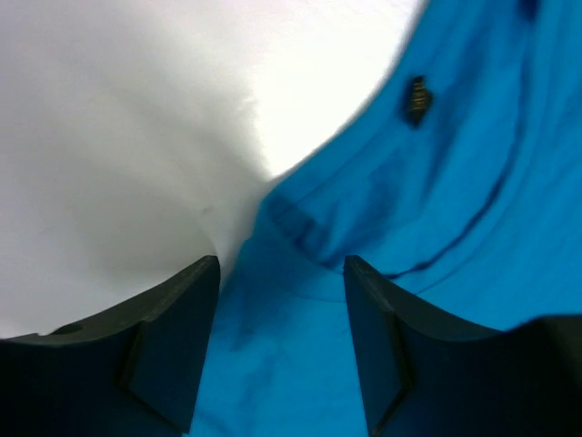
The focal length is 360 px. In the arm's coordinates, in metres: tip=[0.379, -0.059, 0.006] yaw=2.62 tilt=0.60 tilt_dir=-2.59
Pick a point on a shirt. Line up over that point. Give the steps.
Shirt: pixel (282, 264)
Spot straight below the gripper: (274, 254)
Error right in the picture ≈ 0.004 m
Error up in the picture ≈ -0.006 m
Picture right, in the arm's axes = (cos(yaw), sin(yaw)) = (cos(2.62), sin(2.62)) = (-0.867, 0.498)
Picture up, in the arm's axes = (-sin(yaw), cos(yaw)) = (-0.498, -0.867)
Move = error right · picture right + error up · picture up = 0.004 · (-0.867, 0.498) + (-0.006) · (-0.498, -0.867) = (0.000, 0.007) m
Goal = tip + move = (0.379, -0.059) + (0.000, 0.007) = (0.379, -0.052) m
Length of the move = √(0.000² + 0.007²) = 0.007 m
Lined up already (within 0.02 m)? 0.007 < 0.02, so yes
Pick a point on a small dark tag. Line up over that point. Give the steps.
Small dark tag: pixel (418, 98)
Spot straight below the gripper: (274, 254)
Error right in the picture ≈ 0.063 m
Error up in the picture ≈ 0.064 m
Picture right, in the arm's axes = (cos(yaw), sin(yaw)) = (cos(2.62), sin(2.62)) = (-0.867, 0.498)
Picture up, in the arm's axes = (-sin(yaw), cos(yaw)) = (-0.498, -0.867)
Move = error right · picture right + error up · picture up = 0.063 · (-0.867, 0.498) + 0.064 · (-0.498, -0.867) = (-0.086, -0.024) m
Goal = tip + move = (0.379, -0.059) + (-0.086, -0.024) = (0.293, -0.083) m
Length of the move = √((-0.086)² + (-0.024)²) = 0.089 m
Lined up already (within 0.02 m)? 0.089 ≥ 0.02, so no
